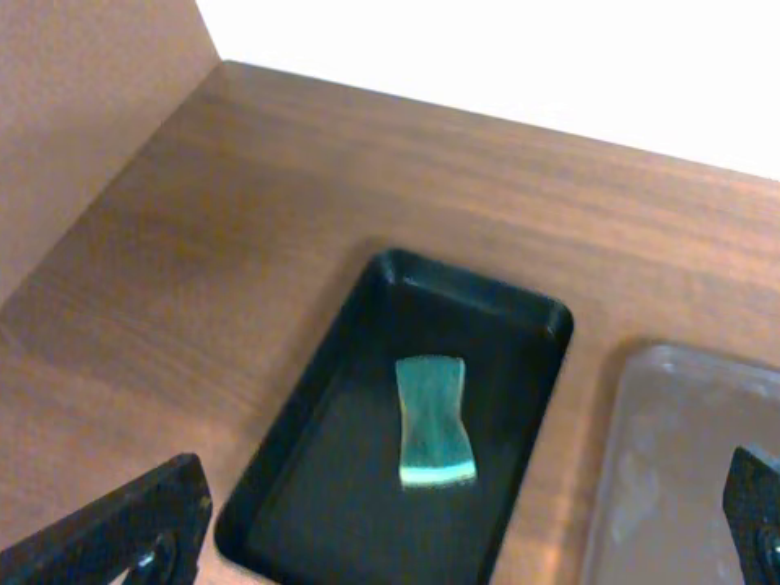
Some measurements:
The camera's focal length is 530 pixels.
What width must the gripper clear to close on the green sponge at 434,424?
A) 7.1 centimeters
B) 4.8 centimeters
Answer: B)
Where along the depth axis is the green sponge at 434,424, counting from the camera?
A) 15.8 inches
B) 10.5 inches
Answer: A)
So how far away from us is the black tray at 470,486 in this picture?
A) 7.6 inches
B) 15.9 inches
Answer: B)
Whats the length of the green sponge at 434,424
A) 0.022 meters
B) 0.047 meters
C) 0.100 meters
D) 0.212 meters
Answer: C)
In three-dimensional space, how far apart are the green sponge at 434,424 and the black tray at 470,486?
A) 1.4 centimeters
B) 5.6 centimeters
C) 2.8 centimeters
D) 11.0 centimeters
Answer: B)
